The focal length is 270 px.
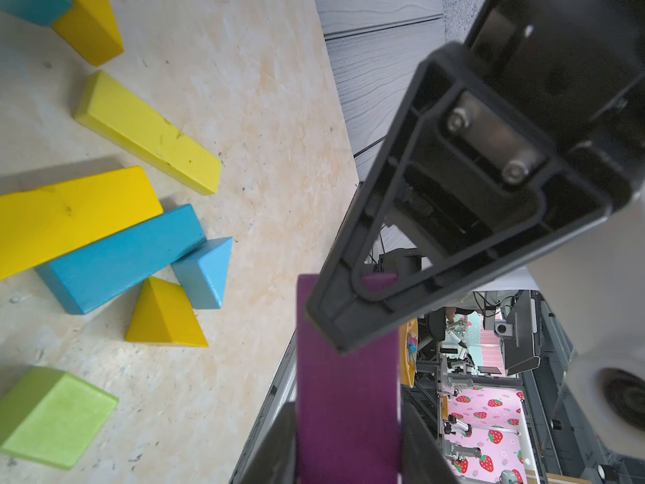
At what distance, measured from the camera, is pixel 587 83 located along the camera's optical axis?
2.63 inches

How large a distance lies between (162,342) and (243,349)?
0.11m

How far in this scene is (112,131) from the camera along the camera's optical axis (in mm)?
167

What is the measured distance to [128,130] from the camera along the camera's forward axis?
173 mm

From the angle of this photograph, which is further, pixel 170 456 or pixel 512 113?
pixel 170 456

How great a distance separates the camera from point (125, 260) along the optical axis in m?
0.16

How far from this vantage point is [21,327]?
134mm

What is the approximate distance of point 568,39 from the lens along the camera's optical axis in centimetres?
6.8

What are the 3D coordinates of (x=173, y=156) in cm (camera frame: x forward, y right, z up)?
(19.8, -10.2, 5.4)

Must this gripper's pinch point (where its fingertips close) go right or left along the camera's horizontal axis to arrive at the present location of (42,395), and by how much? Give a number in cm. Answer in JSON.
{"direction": "left", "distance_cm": 12.3}

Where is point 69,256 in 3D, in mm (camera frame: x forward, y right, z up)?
(141, -123, -7)

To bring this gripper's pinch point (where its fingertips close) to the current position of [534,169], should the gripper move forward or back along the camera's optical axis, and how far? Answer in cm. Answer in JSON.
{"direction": "back", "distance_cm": 2.2}

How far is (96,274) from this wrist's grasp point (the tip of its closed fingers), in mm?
143

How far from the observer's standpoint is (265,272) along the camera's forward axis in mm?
302

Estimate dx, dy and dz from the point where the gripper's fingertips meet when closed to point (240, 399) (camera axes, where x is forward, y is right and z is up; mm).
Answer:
(158, -82, -82)

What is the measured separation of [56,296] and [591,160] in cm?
21.9

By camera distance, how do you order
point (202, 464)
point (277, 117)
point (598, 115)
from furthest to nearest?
1. point (277, 117)
2. point (202, 464)
3. point (598, 115)

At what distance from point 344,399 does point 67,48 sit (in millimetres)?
218

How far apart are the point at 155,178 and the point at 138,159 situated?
0.01 m

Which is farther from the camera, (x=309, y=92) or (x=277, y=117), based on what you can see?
(x=309, y=92)

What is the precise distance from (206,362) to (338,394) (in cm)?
18.6

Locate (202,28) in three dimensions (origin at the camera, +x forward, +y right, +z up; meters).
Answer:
(0.252, -0.103, 0.173)

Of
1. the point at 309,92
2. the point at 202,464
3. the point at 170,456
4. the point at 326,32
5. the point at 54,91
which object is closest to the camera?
the point at 54,91

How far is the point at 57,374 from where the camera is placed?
12.5cm

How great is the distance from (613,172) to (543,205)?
1.6 cm

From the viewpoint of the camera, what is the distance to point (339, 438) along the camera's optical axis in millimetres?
70

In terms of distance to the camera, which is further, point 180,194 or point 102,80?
point 180,194
